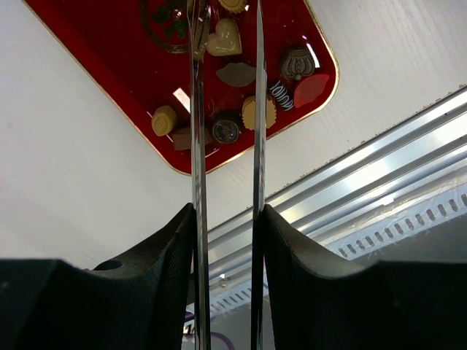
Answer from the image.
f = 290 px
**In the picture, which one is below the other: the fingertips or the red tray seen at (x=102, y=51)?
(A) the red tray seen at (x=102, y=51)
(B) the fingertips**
B

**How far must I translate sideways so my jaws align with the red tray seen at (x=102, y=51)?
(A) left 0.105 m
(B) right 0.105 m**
A

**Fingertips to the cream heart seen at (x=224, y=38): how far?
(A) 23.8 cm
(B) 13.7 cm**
B

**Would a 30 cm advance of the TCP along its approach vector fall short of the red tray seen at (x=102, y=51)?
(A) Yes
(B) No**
B

